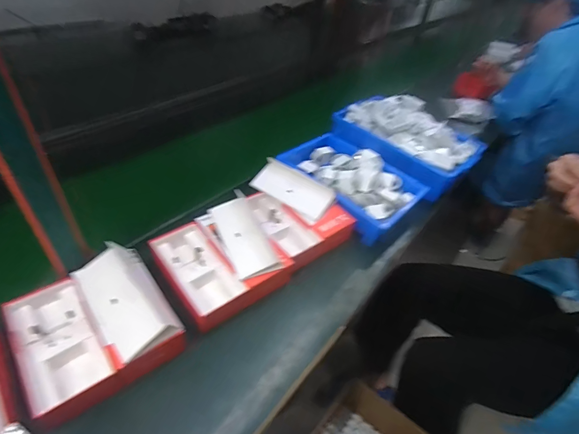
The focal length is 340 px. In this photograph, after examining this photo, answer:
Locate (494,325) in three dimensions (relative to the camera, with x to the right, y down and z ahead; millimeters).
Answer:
(606, 323, 992)

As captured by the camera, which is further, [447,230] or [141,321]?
[447,230]

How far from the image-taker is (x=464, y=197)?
1.839m

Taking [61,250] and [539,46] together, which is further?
[539,46]

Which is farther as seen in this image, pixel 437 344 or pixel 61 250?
pixel 437 344

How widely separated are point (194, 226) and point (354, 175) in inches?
14.43

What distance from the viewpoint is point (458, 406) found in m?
0.990

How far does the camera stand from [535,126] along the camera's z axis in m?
1.243

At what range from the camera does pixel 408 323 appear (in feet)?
3.732

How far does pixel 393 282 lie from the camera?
116.7 cm

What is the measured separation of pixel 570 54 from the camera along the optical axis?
1.063 metres

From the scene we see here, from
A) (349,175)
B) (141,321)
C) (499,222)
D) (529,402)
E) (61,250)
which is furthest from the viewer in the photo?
(499,222)

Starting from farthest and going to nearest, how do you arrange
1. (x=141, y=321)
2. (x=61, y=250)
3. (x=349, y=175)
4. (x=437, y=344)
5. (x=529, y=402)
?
(x=437, y=344), (x=529, y=402), (x=349, y=175), (x=61, y=250), (x=141, y=321)

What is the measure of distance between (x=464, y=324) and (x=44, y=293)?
108.3cm

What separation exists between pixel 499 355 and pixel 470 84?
111.5cm

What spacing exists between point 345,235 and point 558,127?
3.509ft

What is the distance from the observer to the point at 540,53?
110.0 centimetres

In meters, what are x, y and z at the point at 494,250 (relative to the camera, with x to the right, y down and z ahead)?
(1.083, 0.175, 1.775)

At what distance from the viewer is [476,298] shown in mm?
1039

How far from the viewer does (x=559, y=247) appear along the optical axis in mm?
1020

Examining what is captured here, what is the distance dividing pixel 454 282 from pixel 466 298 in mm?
57

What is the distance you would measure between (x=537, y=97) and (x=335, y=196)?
912 mm

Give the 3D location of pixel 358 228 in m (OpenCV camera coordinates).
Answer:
(0.148, 0.024, 0.718)
